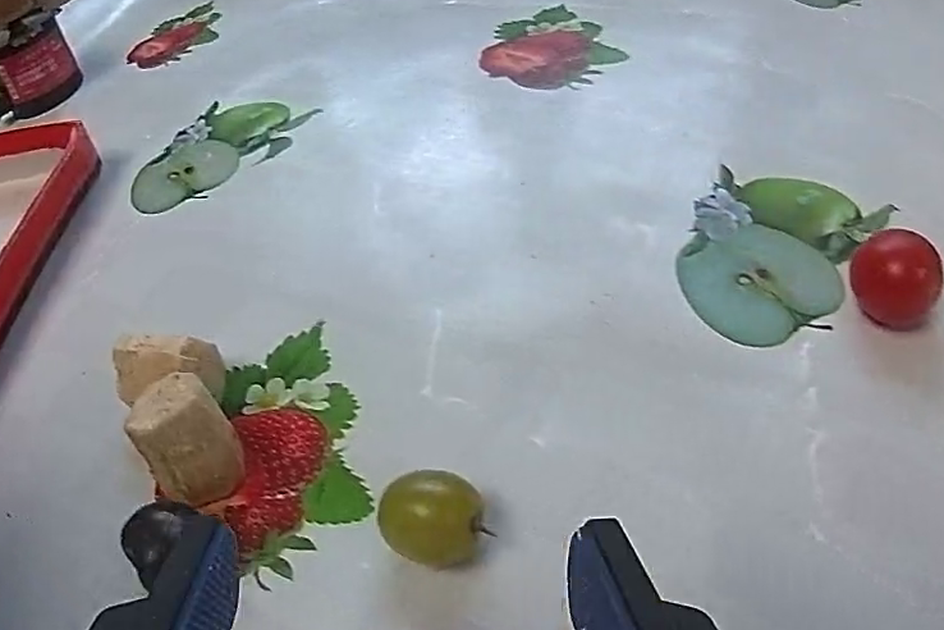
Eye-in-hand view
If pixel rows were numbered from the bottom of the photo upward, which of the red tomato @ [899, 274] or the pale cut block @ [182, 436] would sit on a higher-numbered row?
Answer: the red tomato
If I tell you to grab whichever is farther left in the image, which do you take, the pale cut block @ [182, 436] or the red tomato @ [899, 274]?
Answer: the pale cut block
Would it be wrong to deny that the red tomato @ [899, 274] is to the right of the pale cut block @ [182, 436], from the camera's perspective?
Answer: yes
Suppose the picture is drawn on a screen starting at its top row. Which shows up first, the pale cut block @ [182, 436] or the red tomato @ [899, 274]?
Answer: the red tomato
